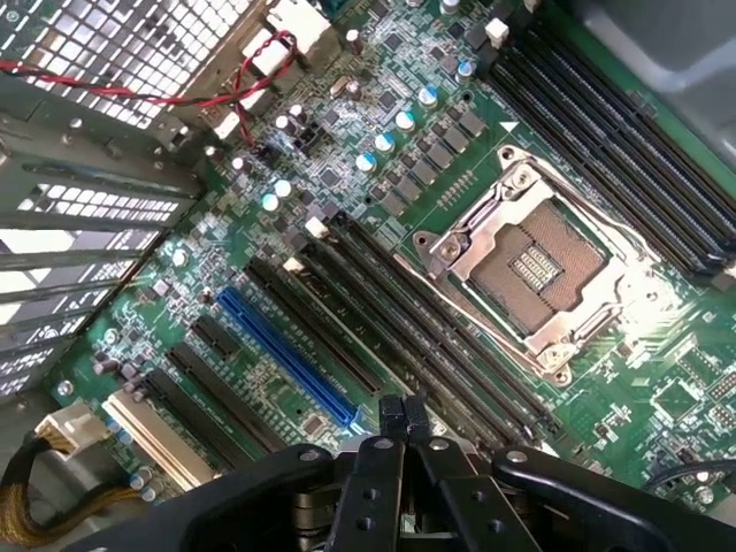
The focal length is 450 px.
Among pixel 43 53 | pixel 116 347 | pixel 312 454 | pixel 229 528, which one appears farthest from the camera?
pixel 116 347

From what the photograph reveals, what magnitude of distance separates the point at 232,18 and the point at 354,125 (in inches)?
2.67

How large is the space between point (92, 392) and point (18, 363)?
41 mm

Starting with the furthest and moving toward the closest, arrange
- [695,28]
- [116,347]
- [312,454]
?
[116,347] → [695,28] → [312,454]

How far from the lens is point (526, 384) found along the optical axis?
21.7 centimetres

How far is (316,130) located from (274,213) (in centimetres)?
4.6

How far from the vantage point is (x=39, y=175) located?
0.133 m

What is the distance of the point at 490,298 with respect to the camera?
0.702 ft

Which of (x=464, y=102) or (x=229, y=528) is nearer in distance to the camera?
(x=229, y=528)

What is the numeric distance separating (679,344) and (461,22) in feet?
0.591

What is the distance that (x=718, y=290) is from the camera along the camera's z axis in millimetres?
188

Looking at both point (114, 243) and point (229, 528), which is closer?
point (229, 528)

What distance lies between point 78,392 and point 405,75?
9.41 inches

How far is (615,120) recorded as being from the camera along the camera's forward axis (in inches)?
7.87

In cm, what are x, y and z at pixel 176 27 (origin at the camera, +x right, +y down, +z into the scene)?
(-6.8, -9.0, 15.9)

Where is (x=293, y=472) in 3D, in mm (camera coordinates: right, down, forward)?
(-16, 40, 95)

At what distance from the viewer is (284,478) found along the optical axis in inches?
3.68

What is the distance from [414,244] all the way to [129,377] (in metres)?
0.166

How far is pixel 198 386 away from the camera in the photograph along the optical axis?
0.226 m

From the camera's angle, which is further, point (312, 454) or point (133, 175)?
point (133, 175)

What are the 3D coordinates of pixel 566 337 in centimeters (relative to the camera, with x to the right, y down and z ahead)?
(9.3, 2.6, 21.1)

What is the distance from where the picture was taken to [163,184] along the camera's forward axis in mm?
195

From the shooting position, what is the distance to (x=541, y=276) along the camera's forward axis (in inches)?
8.33
